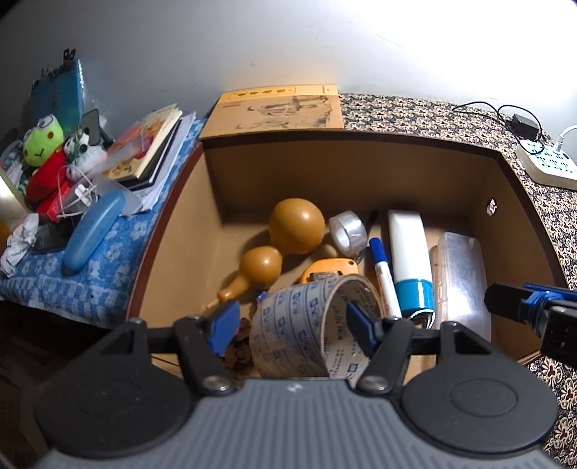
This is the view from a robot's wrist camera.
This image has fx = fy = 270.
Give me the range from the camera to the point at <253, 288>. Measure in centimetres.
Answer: 25.4 cm.
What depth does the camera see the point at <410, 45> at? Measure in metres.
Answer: 0.408 m.
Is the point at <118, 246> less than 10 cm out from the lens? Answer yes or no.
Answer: No.
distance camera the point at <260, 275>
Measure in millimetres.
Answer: 243 mm.
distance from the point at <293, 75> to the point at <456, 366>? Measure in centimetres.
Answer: 58.4 cm.
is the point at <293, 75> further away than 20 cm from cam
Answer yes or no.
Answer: Yes.
